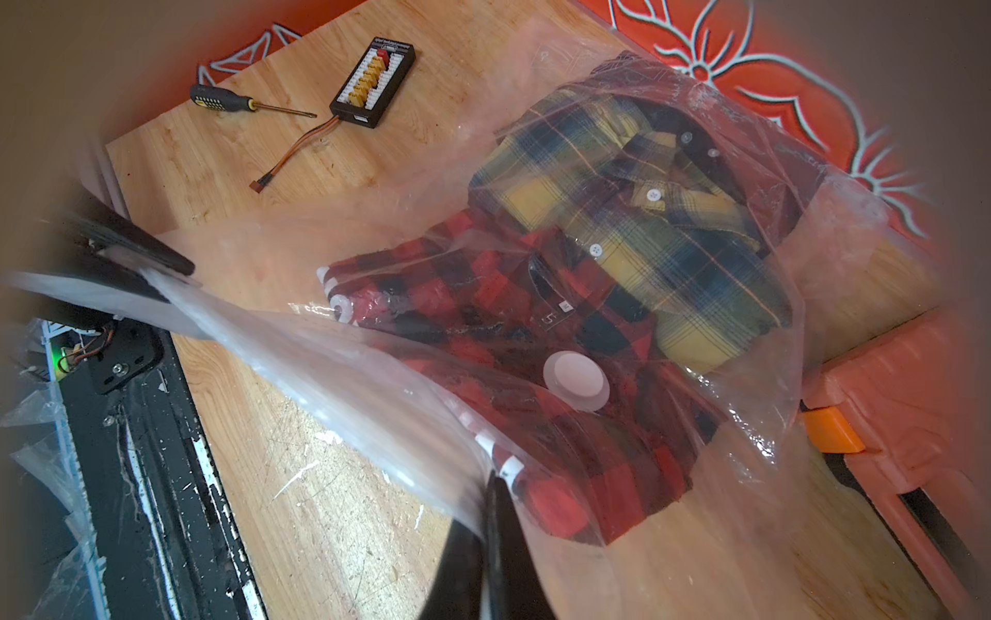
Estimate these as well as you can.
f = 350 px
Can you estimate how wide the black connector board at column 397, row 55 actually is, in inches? About 3 inches across.
